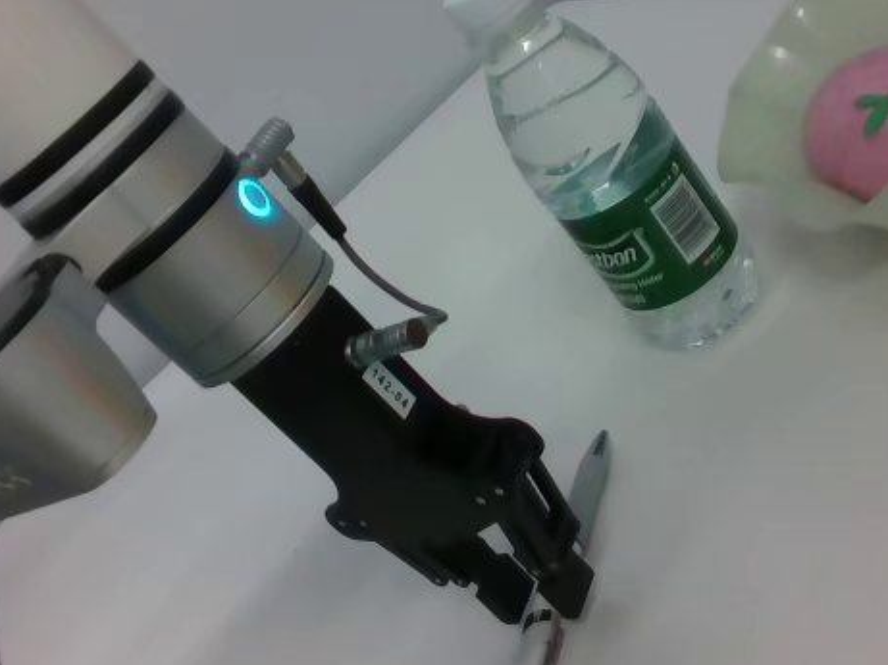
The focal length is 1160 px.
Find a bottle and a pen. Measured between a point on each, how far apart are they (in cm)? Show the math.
Bottle: at (623, 189), depth: about 44.7 cm
Pen: at (544, 633), depth: about 41.4 cm
Difference across the image: about 16.2 cm
Depth difference = 44.7 - 41.4 = 3.3 cm
Total distance = sqrt(difference across the image^2 + depth difference^2) = sqrt(16.2^2 + 3.3^2) = 16.5 cm
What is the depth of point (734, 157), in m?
0.485
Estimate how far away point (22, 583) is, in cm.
73.3
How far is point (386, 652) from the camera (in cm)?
47.0
